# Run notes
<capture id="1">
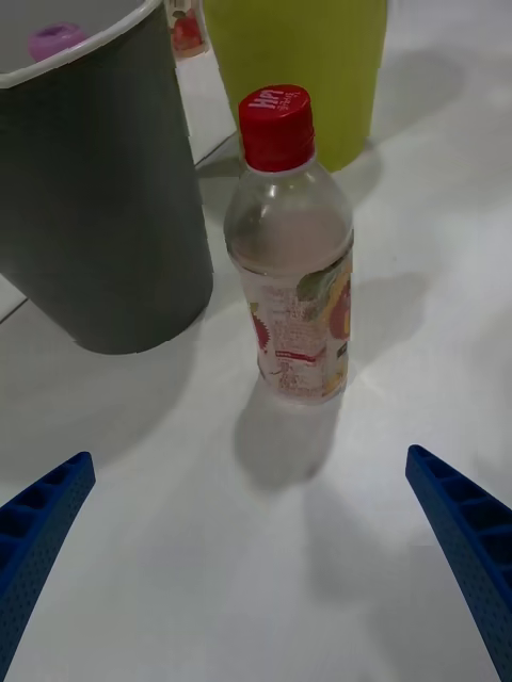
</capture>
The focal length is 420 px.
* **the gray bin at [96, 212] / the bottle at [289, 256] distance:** 5.0 in
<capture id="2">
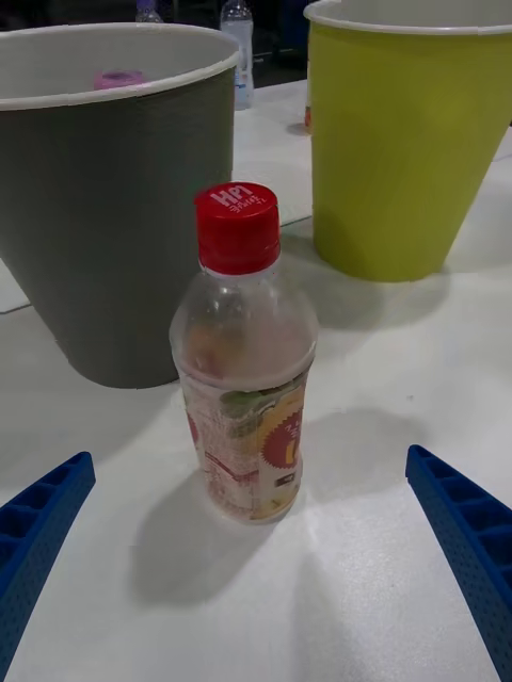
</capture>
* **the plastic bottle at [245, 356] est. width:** 2.5 in
